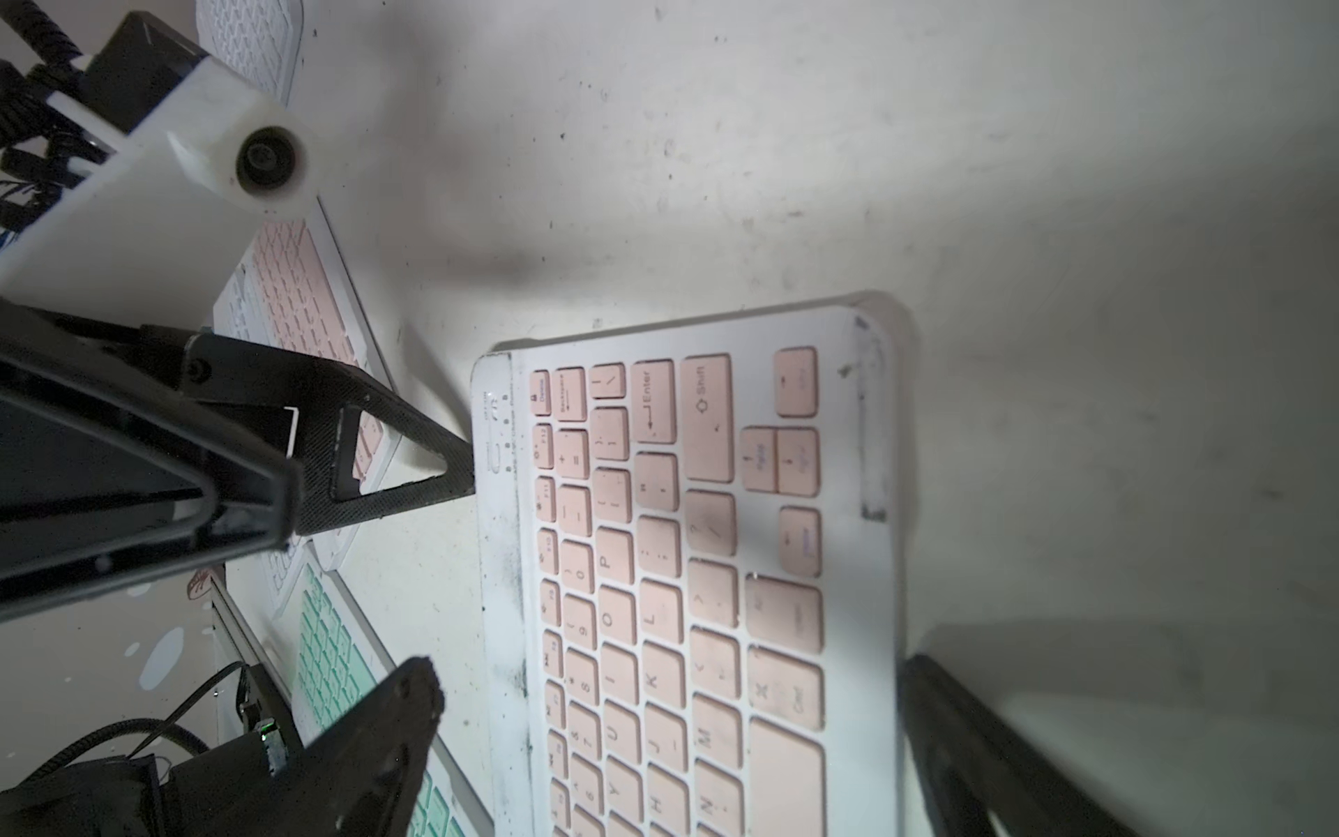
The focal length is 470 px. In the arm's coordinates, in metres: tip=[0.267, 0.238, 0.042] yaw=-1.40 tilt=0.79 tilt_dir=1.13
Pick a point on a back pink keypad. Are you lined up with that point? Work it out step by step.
Back pink keypad: pixel (681, 649)
Where the gripper would land if lowered straight down: (745, 624)
Error right in the image ~ -0.020 m
Error up in the image ~ -0.013 m
Image right, in the arm's axes = (cos(yaw), sin(yaw)) = (cos(-1.40), sin(-1.40)) = (0.170, -0.985)
Image up, in the arm's axes = (-sin(yaw), cos(yaw)) = (0.985, 0.170)
Move = error right * image right + error up * image up = -0.020 * (0.170, -0.985) + (-0.013) * (0.985, 0.170) = (-0.016, 0.017) m
New position = tip + move = (0.267, 0.238) + (-0.016, 0.017) = (0.251, 0.255) m
Length of the move = sqrt((-0.016)**2 + 0.017**2) = 0.023 m
Lined up (within 0.02 m)? 0.023 >= 0.02, so no
